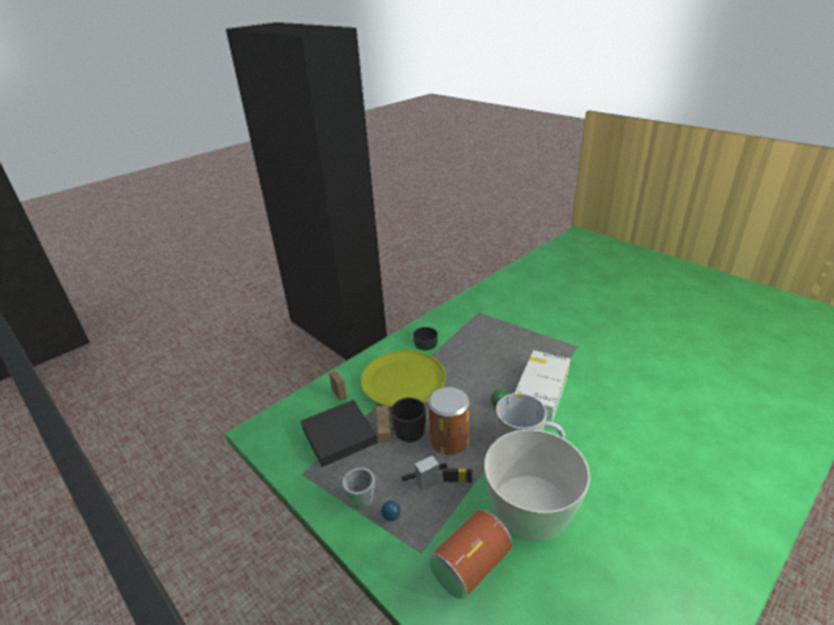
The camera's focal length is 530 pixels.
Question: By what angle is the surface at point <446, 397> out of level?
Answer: around 0 deg

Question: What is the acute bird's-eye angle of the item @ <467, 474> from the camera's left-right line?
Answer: around 4 deg

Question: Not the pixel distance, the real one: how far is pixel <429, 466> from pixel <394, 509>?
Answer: around 9.2 cm

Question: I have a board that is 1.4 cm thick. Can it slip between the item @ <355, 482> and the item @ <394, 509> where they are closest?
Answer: yes

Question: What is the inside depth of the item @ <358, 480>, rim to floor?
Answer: around 5.0 cm

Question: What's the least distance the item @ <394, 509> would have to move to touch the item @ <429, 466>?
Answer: around 5.4 cm

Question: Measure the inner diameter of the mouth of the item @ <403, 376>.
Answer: around 18.1 cm

